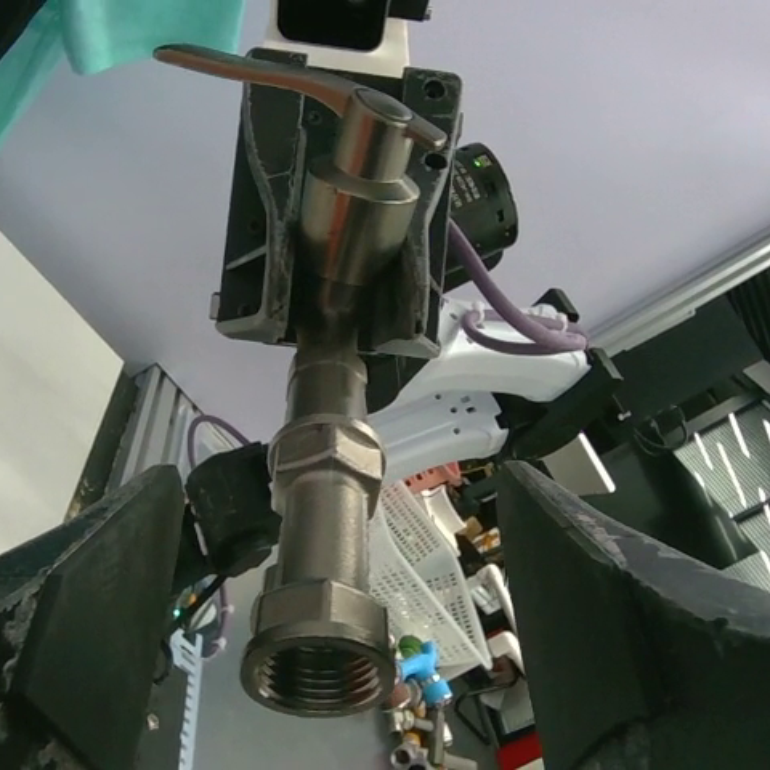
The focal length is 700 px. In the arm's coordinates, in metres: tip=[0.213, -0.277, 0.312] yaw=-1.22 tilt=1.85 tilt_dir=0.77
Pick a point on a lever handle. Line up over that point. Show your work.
Lever handle: at (324, 87)
Where the gripper would land: left of the image
Offset right in the image ≈ -0.065 m (measured in the arm's xy plane; from this camera angle, the point appears right of the landing spot)
Offset up in the image ≈ 0.053 m
Image right, in the arm's axes = (cos(yaw), sin(yaw)) = (cos(-1.22), sin(-1.22)) = (0.344, -0.939)
Image up, in the arm's axes = (-sin(yaw), cos(yaw)) = (0.939, 0.344)
Move = offset right × image right + offset up × image up = -0.065 × (0.344, -0.939) + 0.053 × (0.939, 0.344) = (0.027, 0.079) m
Target = tip + move = (0.213, -0.277) + (0.027, 0.079) = (0.240, -0.198) m
Distance to move = √(0.027² + 0.079²) = 0.083 m
Already lined up (within 0.02 m)? 0.083 ≥ 0.02, so no
